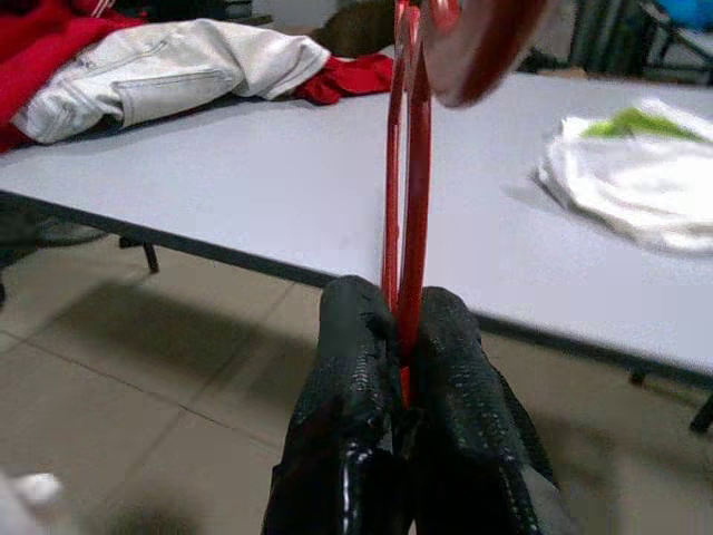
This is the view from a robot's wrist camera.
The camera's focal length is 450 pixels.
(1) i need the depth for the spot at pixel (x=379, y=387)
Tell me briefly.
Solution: Close to 6.1 cm.
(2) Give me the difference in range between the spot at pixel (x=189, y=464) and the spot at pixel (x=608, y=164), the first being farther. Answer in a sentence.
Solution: The spot at pixel (x=189, y=464) is 56.1 cm farther back.
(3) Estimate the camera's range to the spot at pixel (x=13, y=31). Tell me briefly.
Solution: Approximately 49.6 cm.
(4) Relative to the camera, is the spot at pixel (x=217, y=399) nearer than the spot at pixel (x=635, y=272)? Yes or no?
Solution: no
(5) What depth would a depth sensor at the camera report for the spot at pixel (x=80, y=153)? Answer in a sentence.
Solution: It's about 43.1 cm away.
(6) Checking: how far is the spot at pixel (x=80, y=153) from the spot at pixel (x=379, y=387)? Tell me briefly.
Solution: Roughly 47.6 cm in a straight line.
